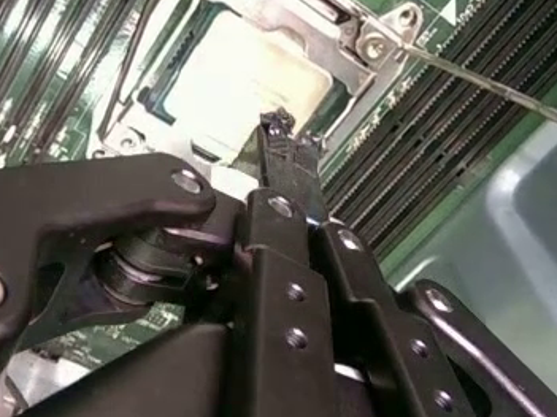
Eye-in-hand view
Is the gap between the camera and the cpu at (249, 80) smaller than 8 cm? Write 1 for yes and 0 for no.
0
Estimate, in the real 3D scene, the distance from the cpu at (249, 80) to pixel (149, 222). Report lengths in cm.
Straight line: 9.8 cm.
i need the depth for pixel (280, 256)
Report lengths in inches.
Somewhere near 4.1 in.
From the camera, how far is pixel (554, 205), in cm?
I'd estimate 20.6 cm.
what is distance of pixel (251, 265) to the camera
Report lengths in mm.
99 mm from the camera.
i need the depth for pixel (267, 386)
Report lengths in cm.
7.4 cm, roughly.
